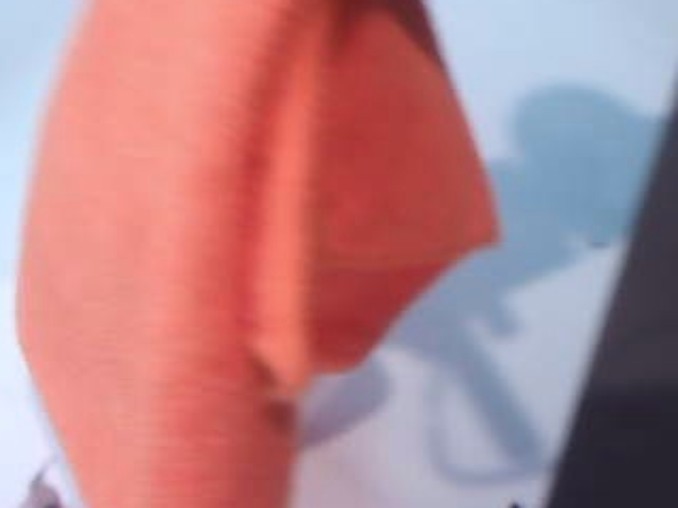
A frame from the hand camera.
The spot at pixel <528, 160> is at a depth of 0.484 m.
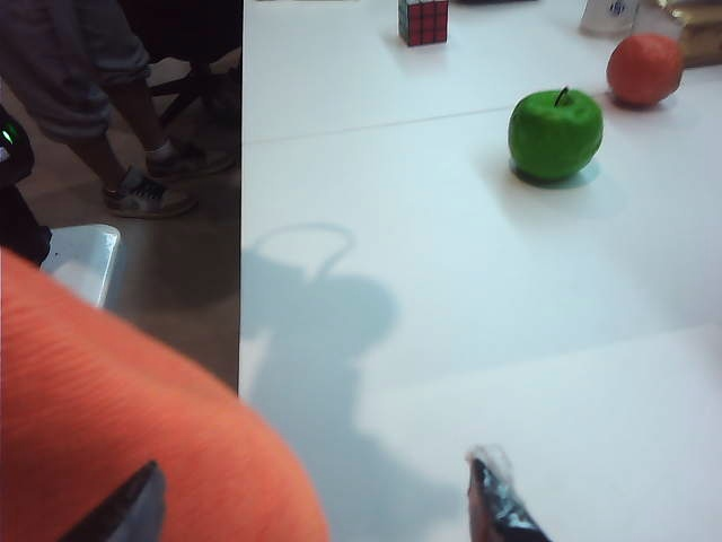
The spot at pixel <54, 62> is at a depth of 1.216 m.
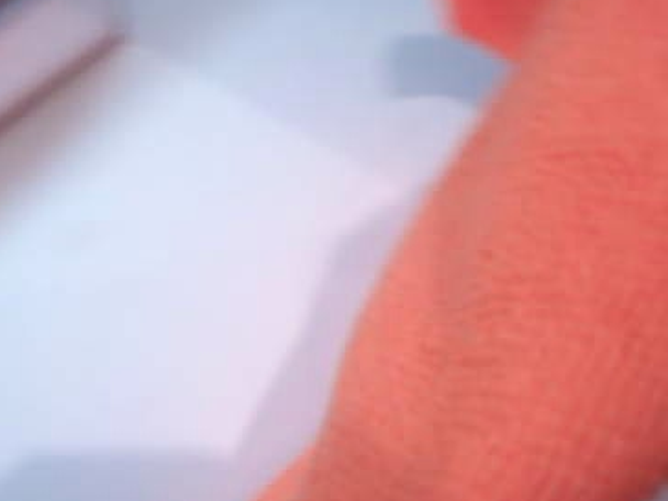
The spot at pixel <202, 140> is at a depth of 0.337 m.
